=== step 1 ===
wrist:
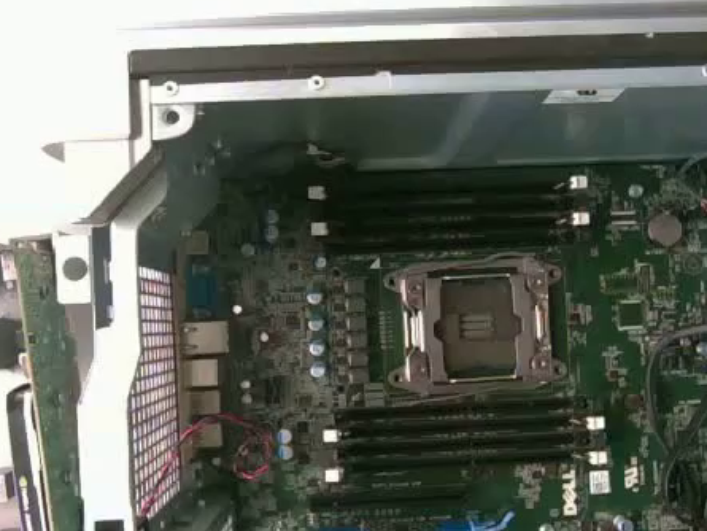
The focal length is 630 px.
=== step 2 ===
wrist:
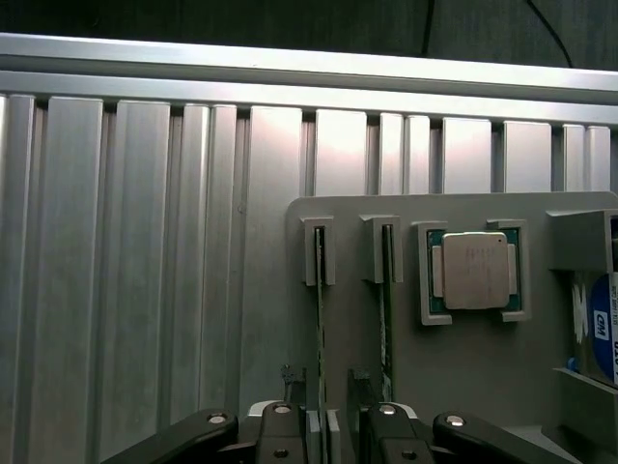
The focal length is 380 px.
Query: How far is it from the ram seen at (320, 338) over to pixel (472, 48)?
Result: 1219 mm
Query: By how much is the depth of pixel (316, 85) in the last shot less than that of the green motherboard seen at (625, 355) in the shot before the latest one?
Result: 122 mm
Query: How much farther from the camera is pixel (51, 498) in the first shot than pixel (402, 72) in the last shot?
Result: 56 mm
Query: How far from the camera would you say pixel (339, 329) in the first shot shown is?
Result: 360 mm
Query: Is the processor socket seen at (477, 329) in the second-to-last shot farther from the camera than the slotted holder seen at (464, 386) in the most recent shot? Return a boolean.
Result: true
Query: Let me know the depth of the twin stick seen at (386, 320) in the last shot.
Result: 203 mm
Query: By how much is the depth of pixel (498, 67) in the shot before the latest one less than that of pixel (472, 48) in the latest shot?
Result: 913 mm
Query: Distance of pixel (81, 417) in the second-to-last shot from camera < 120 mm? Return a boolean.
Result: false
